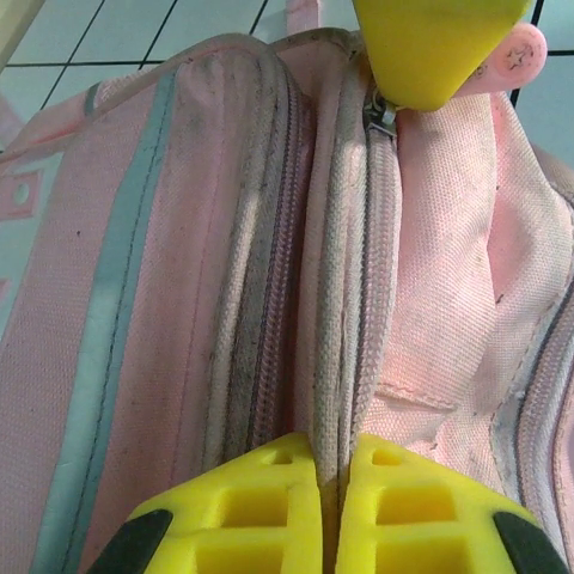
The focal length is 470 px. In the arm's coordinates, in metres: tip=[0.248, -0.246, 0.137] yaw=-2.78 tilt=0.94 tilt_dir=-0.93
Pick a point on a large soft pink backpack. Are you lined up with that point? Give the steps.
Large soft pink backpack: at (150, 275)
Going straight down, the gripper lands at: (423, 485)
Gap right in the picture: about -0.051 m
Gap up in the picture: about 0.050 m
Picture right, in the arm's axes = (cos(yaw), sin(yaw)) = (cos(-2.78), sin(-2.78)) = (-0.935, -0.354)
Picture up, in the arm's axes = (-sin(yaw), cos(yaw)) = (0.354, -0.935)
Move = gap right * picture right + gap up * picture up = -0.051 * (-0.935, -0.354) + 0.050 * (0.354, -0.935) = (0.065, -0.029) m
Target = tip + move = (0.248, -0.246) + (0.065, -0.029) = (0.313, -0.275) m
Distance to move = sqrt(0.065^2 + (-0.029)^2) = 0.071 m
Lined up (within 0.02 m)? 0.071 >= 0.02, so no
